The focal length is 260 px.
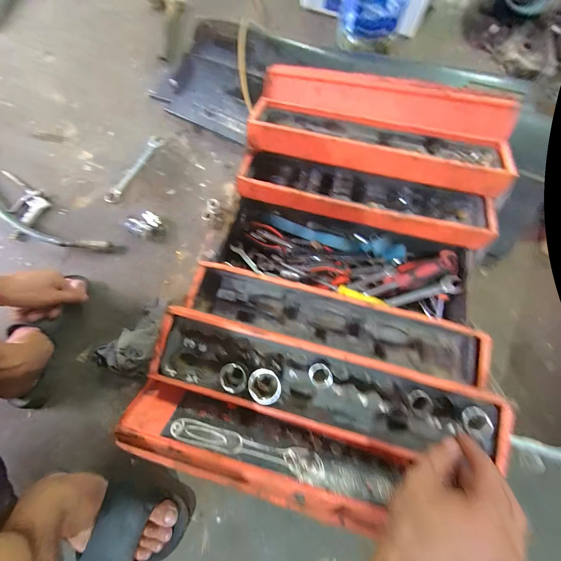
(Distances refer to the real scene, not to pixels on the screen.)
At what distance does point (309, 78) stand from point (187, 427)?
0.648 metres

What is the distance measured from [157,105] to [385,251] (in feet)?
2.504

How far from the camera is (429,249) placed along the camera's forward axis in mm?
550

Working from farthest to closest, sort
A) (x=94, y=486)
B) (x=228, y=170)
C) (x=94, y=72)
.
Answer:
(x=94, y=72), (x=228, y=170), (x=94, y=486)

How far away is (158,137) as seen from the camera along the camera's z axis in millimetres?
704

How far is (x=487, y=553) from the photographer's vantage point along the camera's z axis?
0.193 meters

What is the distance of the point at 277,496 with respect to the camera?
29.1cm

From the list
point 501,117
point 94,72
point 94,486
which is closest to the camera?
point 94,486

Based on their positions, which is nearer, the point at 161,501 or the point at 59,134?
the point at 161,501

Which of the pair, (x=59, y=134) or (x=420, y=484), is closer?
(x=420, y=484)

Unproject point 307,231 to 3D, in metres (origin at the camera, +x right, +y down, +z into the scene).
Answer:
(0.056, -0.104, 0.542)

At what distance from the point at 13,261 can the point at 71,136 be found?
37.8cm

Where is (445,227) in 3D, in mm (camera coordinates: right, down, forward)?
(293, -93, 457)

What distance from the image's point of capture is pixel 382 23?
27.46 inches

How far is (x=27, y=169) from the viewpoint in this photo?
0.692 m

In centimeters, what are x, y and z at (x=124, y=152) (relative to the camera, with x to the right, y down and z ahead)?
(-42.8, -35.1, 70.8)

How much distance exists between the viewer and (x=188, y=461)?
309 millimetres

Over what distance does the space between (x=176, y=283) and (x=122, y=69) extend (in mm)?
779

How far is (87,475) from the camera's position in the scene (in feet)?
1.384

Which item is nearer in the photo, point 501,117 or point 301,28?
point 501,117

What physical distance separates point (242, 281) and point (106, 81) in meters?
0.880

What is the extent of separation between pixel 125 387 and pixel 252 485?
0.358 meters

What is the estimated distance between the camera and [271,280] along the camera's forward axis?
1.366 ft
